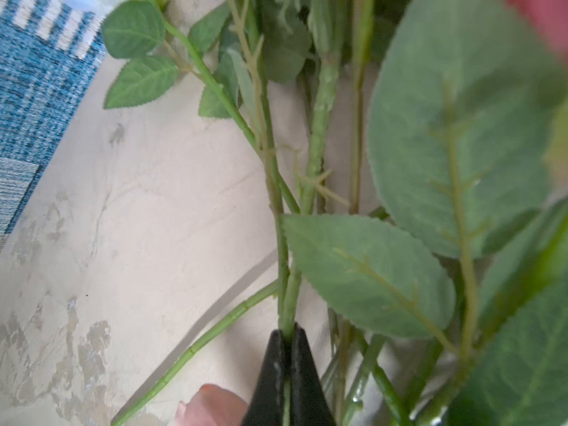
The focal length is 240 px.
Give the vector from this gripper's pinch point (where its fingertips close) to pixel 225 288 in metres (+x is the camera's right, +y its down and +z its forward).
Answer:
(-0.036, -0.005, 0.056)

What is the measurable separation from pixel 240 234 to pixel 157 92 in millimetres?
107

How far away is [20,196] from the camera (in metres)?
0.310

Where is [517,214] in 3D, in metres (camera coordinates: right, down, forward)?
(0.061, 0.000, 0.062)

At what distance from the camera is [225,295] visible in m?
0.151

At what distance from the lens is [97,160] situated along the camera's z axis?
219 millimetres

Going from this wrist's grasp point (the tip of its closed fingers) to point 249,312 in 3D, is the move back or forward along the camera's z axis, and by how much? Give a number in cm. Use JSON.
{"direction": "forward", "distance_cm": 4.8}

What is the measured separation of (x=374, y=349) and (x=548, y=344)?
0.186 ft

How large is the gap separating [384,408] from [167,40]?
239 mm

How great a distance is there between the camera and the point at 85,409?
0.719ft

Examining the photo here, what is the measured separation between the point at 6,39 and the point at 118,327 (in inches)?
9.54

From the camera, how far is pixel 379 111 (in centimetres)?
6.2

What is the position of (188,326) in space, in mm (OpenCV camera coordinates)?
(-65, 72, 164)

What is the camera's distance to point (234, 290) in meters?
0.148

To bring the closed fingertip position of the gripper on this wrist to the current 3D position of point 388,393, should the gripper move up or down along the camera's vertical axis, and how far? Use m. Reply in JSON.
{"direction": "down", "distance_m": 0.020}

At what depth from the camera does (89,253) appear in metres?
0.221

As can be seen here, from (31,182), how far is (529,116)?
0.449 metres

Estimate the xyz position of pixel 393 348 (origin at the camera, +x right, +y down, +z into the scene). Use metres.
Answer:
(0.049, 0.056, 0.106)

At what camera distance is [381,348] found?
0.102 metres

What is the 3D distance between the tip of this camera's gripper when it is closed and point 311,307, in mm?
34

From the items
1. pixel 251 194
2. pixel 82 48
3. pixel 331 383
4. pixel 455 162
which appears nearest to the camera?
pixel 455 162

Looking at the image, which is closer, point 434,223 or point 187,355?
point 434,223

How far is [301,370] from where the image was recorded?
72mm

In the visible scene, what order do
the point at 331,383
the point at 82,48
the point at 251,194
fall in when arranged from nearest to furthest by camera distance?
the point at 331,383 < the point at 251,194 < the point at 82,48

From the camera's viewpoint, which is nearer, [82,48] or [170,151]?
[170,151]

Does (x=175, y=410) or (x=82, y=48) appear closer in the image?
(x=175, y=410)

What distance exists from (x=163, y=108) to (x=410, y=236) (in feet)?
0.615
